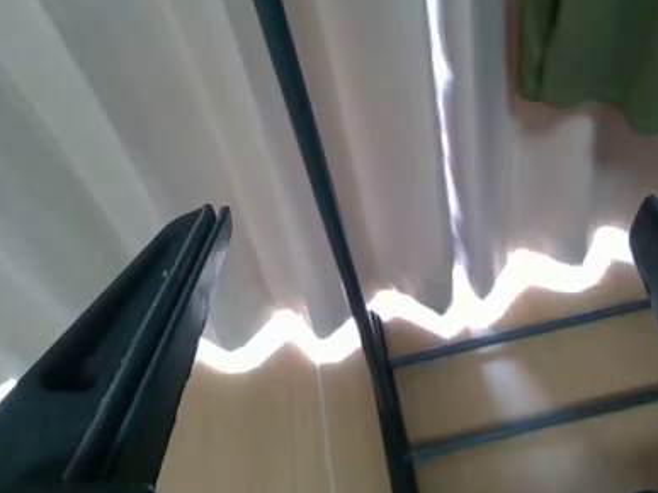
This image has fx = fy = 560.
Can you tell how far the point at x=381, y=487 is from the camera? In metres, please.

0.802

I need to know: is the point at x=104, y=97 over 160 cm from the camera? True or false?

false

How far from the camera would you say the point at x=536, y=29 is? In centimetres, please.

59.4

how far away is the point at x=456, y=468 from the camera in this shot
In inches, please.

31.3

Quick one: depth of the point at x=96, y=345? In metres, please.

0.111

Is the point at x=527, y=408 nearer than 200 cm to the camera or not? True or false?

true

